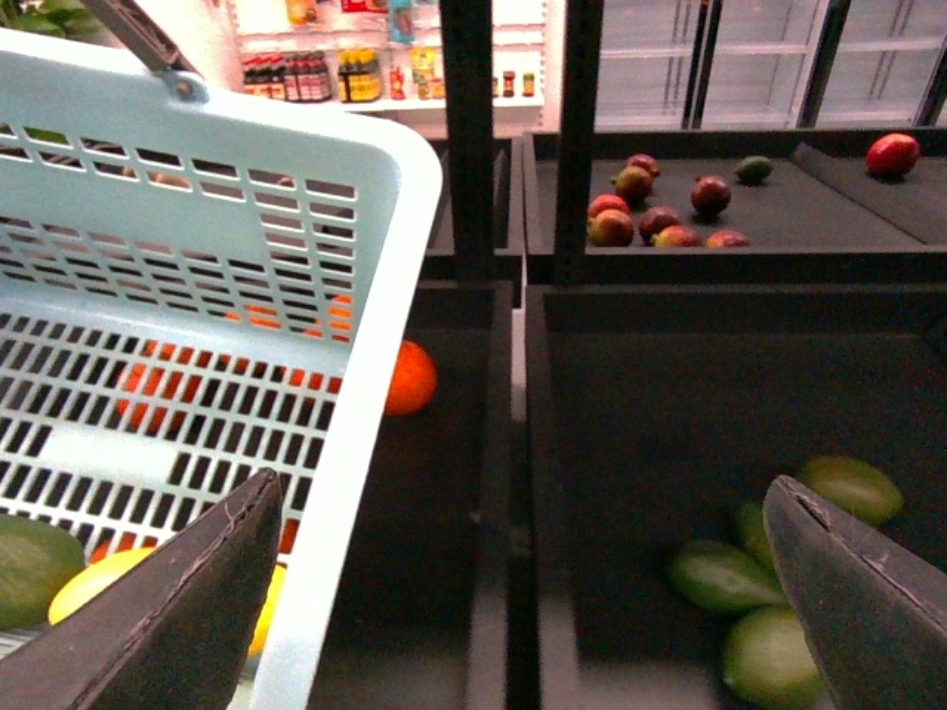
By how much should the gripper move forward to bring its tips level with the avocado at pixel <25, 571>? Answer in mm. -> 144 mm
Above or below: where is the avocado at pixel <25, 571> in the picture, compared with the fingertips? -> below
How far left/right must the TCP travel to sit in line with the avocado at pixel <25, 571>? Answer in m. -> 0.256 m left
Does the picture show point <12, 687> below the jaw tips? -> yes
